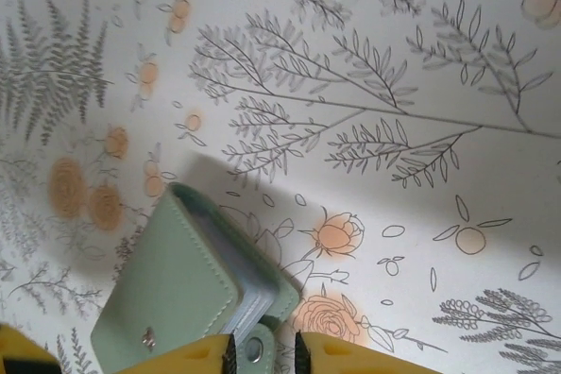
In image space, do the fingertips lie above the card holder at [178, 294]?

No.

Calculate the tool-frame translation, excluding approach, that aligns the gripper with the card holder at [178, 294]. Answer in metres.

It's 0.034 metres left and 0.021 metres down.

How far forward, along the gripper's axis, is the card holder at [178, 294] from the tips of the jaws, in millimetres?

It's 50 millimetres.

